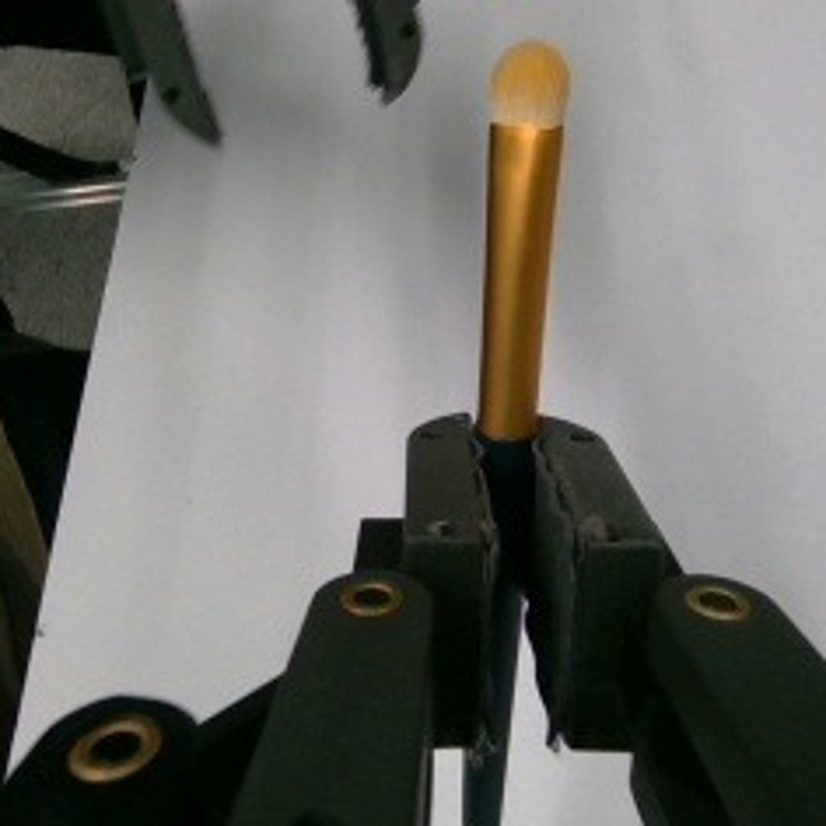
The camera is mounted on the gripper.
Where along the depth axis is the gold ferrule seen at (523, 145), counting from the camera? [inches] 3.1
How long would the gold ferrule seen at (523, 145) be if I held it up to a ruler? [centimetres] 3.7
